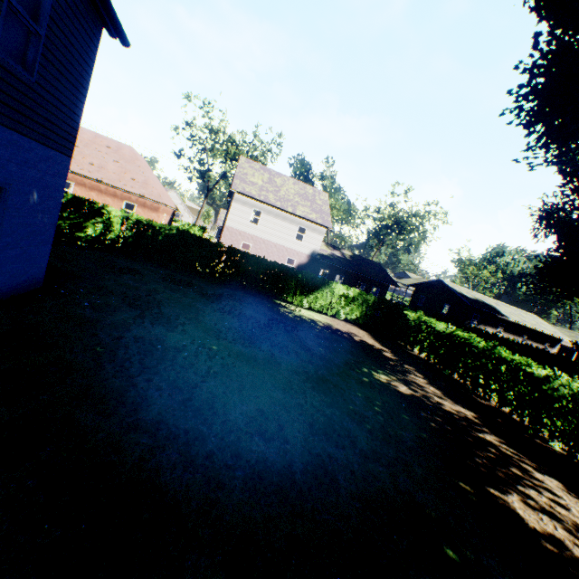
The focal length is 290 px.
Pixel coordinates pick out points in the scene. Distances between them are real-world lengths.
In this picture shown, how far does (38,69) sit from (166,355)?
19.7 ft

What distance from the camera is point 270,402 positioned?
612 cm

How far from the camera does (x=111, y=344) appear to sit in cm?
620

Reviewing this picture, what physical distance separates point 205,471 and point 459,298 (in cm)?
4281

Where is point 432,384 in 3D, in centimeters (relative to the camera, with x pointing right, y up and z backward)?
(577, -384, -1165)

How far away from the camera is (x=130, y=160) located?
28.3m

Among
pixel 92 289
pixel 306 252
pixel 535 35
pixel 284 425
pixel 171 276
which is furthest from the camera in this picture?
pixel 306 252

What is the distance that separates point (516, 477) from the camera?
661cm

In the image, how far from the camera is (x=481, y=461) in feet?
22.2

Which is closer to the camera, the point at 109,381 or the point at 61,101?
the point at 109,381

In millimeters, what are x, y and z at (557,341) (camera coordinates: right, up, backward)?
(40769, -7906, -44000)

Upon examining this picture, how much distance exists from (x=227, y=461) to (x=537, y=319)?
58.6m

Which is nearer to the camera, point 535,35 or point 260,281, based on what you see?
point 535,35

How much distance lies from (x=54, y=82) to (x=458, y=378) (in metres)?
17.8

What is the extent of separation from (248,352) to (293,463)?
410 cm

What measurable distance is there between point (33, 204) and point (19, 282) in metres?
1.89

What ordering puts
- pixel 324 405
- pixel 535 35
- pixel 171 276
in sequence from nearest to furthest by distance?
pixel 324 405, pixel 535 35, pixel 171 276

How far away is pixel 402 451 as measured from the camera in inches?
236

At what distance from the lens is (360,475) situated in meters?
4.84

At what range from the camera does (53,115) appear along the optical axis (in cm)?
622

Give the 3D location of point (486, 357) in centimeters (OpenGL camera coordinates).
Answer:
(803, -279, -1182)

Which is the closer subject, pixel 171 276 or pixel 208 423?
pixel 208 423

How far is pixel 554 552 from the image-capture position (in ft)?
15.2
